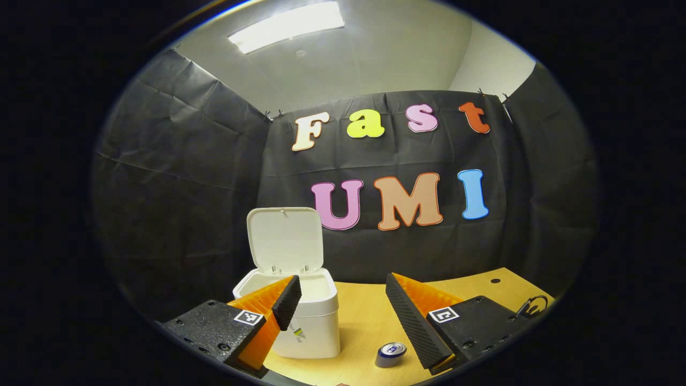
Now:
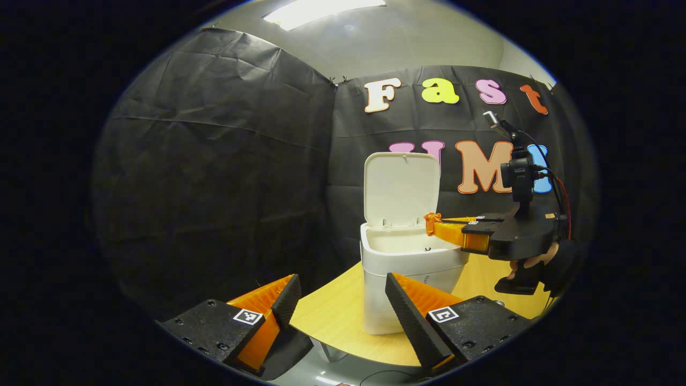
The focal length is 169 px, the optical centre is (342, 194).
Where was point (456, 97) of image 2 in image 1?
[382, 130]
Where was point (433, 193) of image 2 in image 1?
[318, 242]
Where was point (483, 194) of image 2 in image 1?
[406, 229]
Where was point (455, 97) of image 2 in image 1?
[380, 129]
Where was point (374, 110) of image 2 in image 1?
[300, 148]
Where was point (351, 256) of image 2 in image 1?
hidden
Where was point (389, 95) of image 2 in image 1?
[316, 132]
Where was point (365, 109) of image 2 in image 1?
[292, 147]
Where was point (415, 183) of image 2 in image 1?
[297, 235]
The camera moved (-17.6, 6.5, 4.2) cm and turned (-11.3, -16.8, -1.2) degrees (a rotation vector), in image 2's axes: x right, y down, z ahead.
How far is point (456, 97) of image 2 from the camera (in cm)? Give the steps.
Same point in image 1: (382, 130)
Lens distortion: too large to triangulate
Depth by eye ≈ 65.6 cm
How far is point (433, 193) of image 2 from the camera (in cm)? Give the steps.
Same point in image 1: (318, 242)
Lens distortion: too large to triangulate
Depth by eye ≈ 40.1 cm
